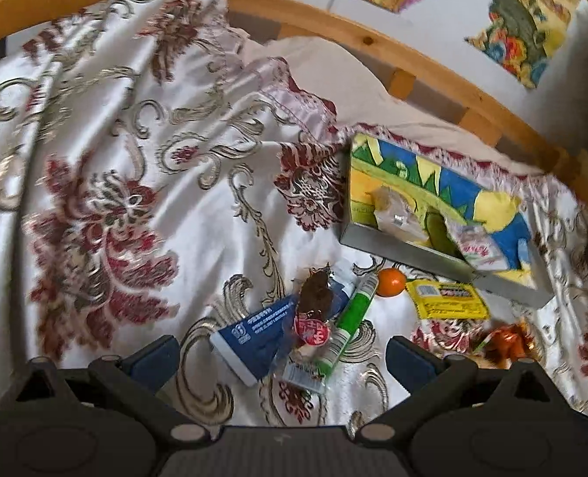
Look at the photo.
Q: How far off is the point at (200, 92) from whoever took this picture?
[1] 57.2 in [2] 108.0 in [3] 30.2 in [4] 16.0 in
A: 4
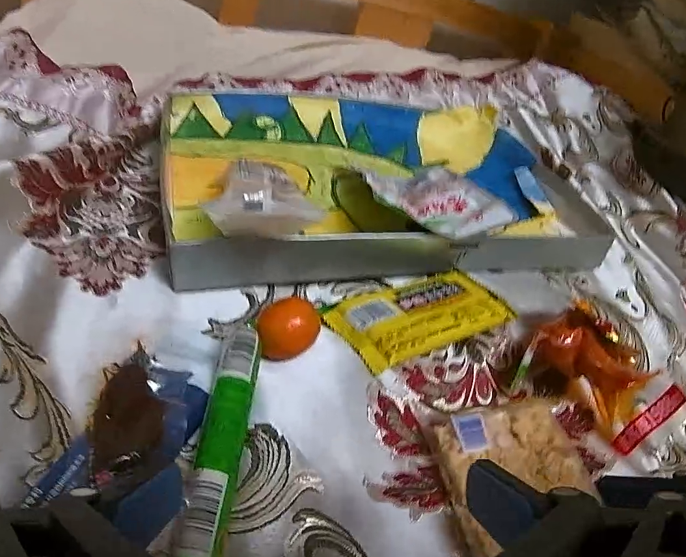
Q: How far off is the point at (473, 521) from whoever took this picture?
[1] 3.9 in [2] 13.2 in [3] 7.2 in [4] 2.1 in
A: 3
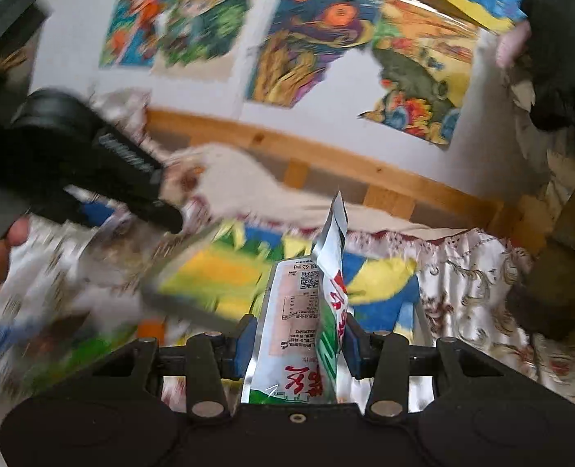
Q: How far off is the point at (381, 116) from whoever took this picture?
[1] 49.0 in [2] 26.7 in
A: 2
